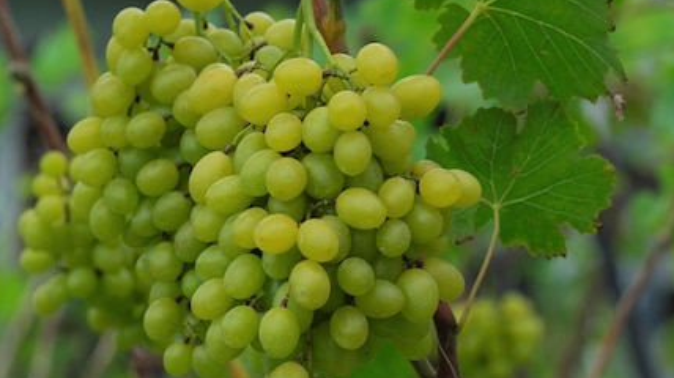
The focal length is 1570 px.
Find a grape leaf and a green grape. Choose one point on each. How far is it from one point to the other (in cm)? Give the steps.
Grape leaf: at (529, 174), depth ≈ 72.8 cm
Green grape: at (331, 353), depth ≈ 64.1 cm
Gap across the image ≈ 12.2 cm
Depth gap = 72.8 - 64.1 = 8.7 cm
Distance = √(gap across the image² + depth gap²) = √(12.2² + 8.7²) = 15.0 cm
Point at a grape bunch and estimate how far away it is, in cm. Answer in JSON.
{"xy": [251, 210], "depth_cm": 63.8}
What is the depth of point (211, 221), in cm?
66.2
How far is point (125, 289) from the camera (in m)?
0.802
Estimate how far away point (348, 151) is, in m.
0.617
